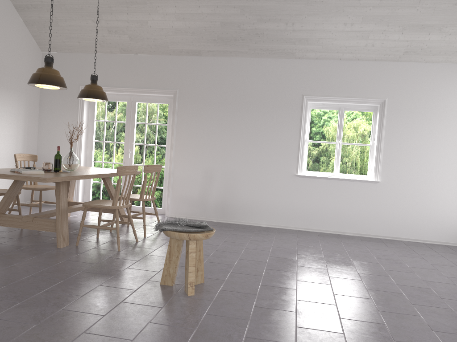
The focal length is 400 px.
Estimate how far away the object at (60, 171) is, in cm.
461.0
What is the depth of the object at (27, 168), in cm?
420.6
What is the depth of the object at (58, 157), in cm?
467.5
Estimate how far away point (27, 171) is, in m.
4.18
